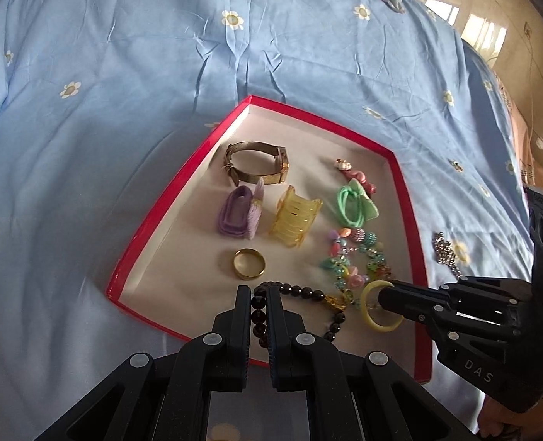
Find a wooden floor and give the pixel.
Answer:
(530, 56)

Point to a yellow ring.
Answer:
(377, 307)

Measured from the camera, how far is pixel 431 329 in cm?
10.9

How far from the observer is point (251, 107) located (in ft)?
0.953

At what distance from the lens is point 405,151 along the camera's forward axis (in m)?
0.319

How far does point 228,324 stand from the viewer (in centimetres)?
8.7

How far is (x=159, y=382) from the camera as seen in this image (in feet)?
0.188

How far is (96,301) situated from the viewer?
0.384 ft

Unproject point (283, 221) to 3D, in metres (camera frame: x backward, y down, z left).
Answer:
(-0.171, 0.000, -0.009)

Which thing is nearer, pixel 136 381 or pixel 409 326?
pixel 136 381

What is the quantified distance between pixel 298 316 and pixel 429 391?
15.2 centimetres

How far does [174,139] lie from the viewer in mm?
229

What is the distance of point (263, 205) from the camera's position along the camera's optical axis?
19.9cm

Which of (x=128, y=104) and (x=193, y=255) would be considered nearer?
(x=193, y=255)

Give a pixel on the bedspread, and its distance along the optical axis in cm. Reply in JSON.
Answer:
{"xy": [113, 75], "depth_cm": 29.8}

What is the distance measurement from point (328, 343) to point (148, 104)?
0.362m

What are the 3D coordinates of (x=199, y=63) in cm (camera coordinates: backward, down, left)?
(-33.9, -27.8, 12.1)

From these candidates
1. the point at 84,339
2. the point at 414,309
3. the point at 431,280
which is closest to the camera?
the point at 84,339

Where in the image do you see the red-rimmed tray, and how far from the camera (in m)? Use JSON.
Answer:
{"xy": [175, 187], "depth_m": 0.159}

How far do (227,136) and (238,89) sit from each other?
17.2 centimetres

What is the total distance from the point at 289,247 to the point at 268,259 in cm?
2.0
